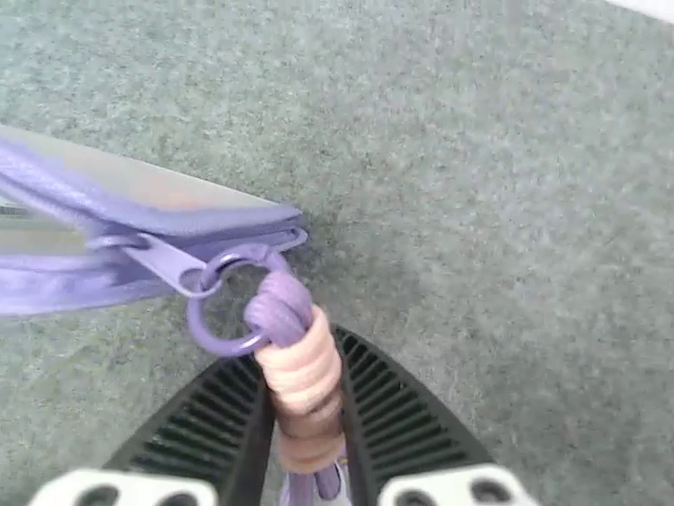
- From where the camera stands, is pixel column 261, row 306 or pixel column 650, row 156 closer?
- pixel column 261, row 306
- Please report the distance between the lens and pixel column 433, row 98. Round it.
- 33cm
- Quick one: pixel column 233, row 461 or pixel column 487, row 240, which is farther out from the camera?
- pixel column 487, row 240
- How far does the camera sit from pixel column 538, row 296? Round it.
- 27cm
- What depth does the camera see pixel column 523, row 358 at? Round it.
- 26cm
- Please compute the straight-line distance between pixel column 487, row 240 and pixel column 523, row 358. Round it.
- 7cm
